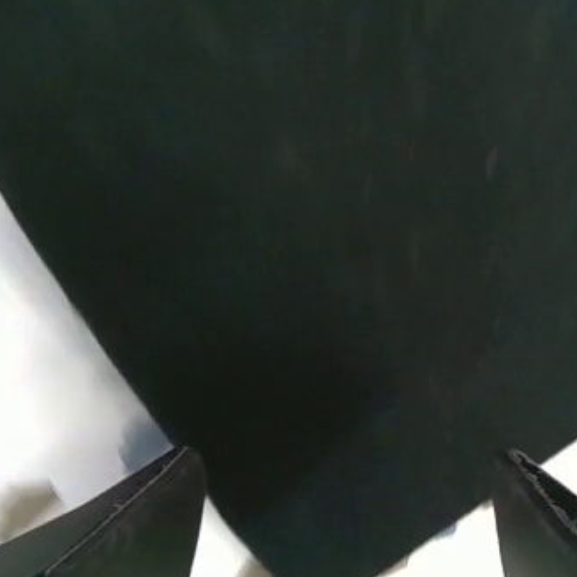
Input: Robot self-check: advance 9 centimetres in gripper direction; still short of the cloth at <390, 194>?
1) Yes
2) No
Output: 2
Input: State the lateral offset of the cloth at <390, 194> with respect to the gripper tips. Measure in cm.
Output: right 1.0 centimetres
